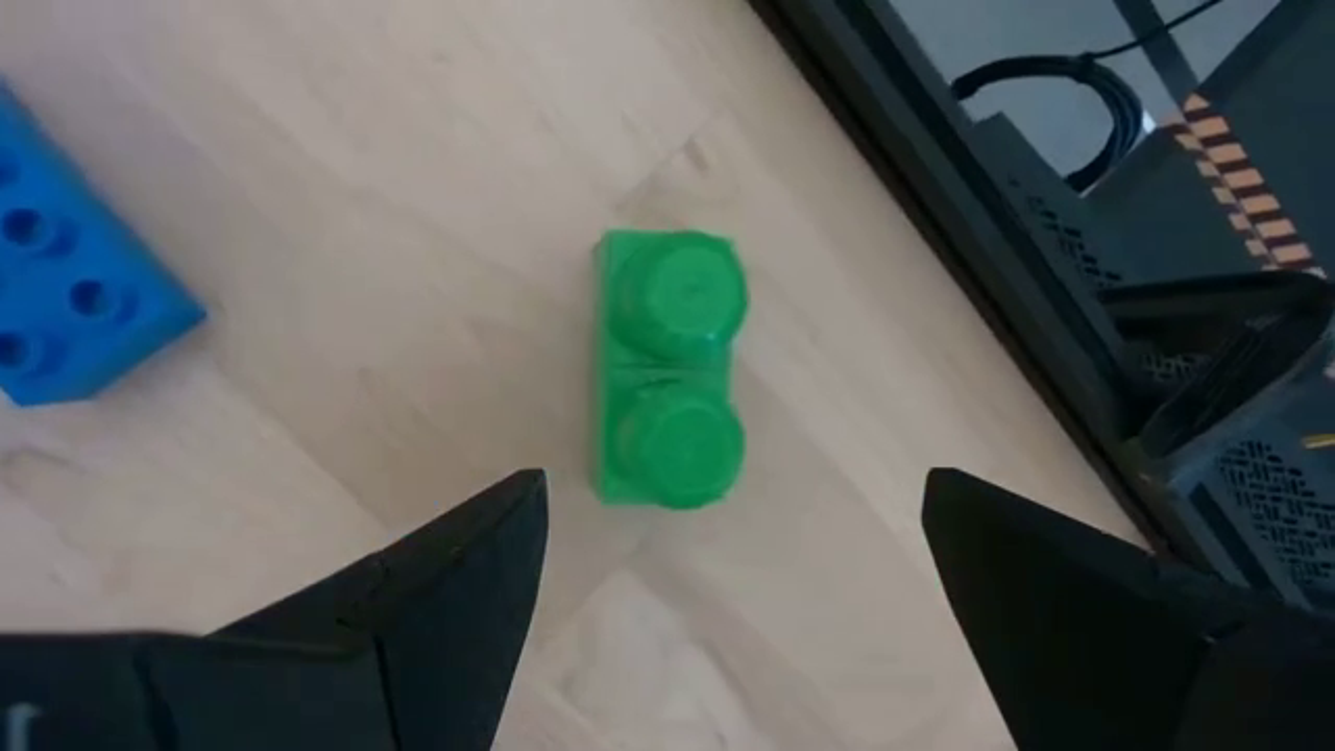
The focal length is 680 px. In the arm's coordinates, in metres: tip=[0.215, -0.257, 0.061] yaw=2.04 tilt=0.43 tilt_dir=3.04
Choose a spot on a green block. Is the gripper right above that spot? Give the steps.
Green block: pixel (670, 439)
Where the gripper would land: (689, 469)
Offset right in the image ≈ -0.004 m
Offset up in the image ≈ 0.007 m
Image right, in the arm's axes = (cos(yaw), sin(yaw)) = (cos(2.04), sin(2.04)) = (-0.452, 0.892)
Image up, in the arm's axes = (-sin(yaw), cos(yaw)) = (-0.892, -0.452)
Move = offset right × image right + offset up × image up = -0.004 × (-0.452, 0.892) + 0.007 × (-0.892, -0.452) = (-0.004, -0.007) m
New position = tip + move = (0.215, -0.257) + (-0.004, -0.007) = (0.211, -0.264) m
Length of the move = √((-0.004)² + (-0.007)²) = 0.008 m
Lined up (within 0.02 m)? 0.008 < 0.02, so yes
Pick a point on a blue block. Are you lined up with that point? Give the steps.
Blue block: pixel (99, 305)
Where the gripper would land: (689, 469)
Offset right in the image ≈ -0.113 m
Offset up in the image ≈ 0.032 m
Image right, in the arm's axes = (cos(yaw), sin(yaw)) = (cos(2.04), sin(2.04)) = (-0.452, 0.892)
Image up, in the arm's axes = (-sin(yaw), cos(yaw)) = (-0.892, -0.452)
Move = offset right × image right + offset up × image up = -0.113 × (-0.452, 0.892) + 0.032 × (-0.892, -0.452) = (0.023, -0.115) m
New position = tip + move = (0.215, -0.257) + (0.023, -0.115) = (0.238, -0.372) m
Length of the move = √(0.023² + (-0.115)²) = 0.117 m
Lined up (within 0.02 m)? 0.117 ≥ 0.02, so no
